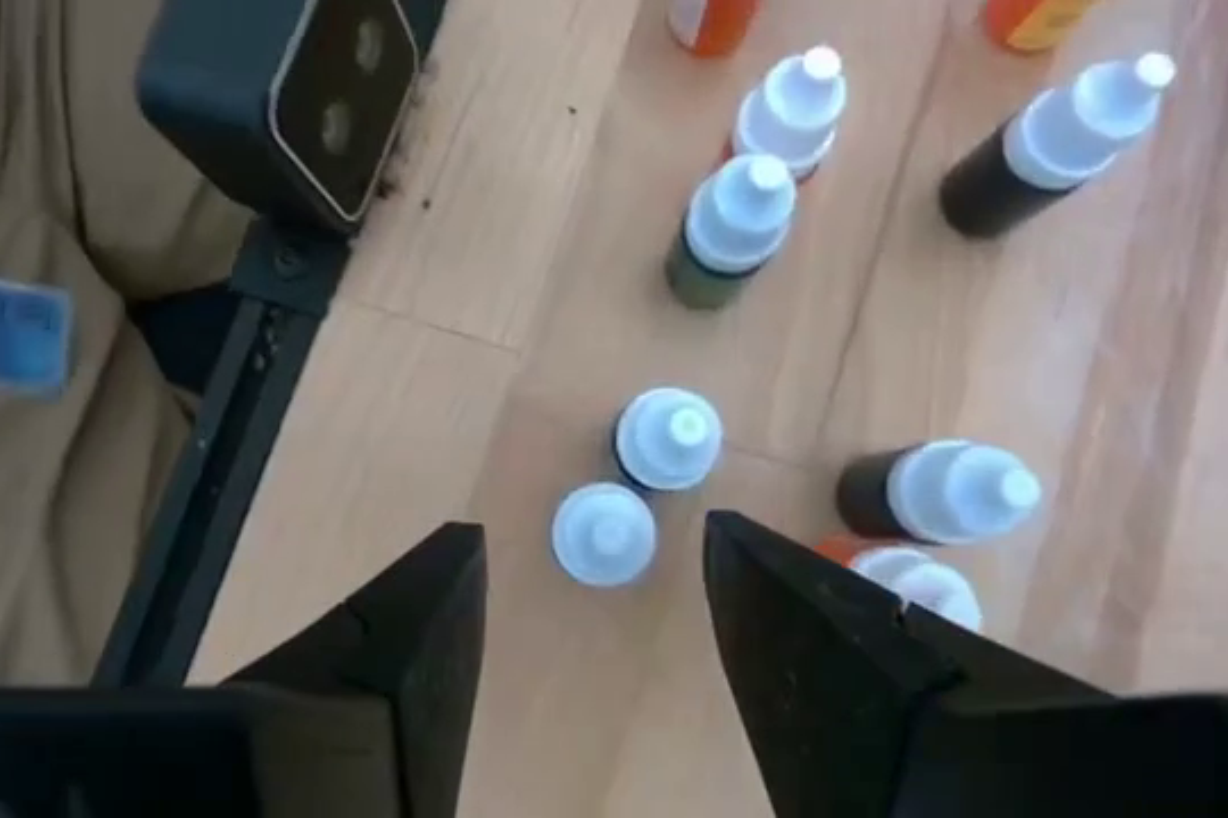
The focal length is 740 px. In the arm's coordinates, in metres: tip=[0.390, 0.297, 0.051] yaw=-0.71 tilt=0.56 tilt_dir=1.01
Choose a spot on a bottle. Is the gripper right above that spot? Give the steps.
Bottle: at (606, 530)
Where the gripper would land: (598, 539)
Gap right in the image ≈ 0.002 m
Gap up in the image ≈ 0.001 m
Image right, in the arm's axes = (cos(yaw), sin(yaw)) = (cos(-0.71), sin(-0.71)) = (0.758, -0.652)
Image up, in the arm's axes = (-sin(yaw), cos(yaw)) = (0.652, 0.758)
Move = gap right × image right + gap up × image up = 0.002 × (0.758, -0.652) + 0.001 × (0.652, 0.758) = (0.002, -0.001) m
Goal = tip + move = (0.390, 0.297) + (0.002, -0.001) = (0.392, 0.296) m
Length of the move = √(0.002² + (-0.001)²) = 0.002 m
Lined up (within 0.02 m)? 0.002 < 0.02, so yes
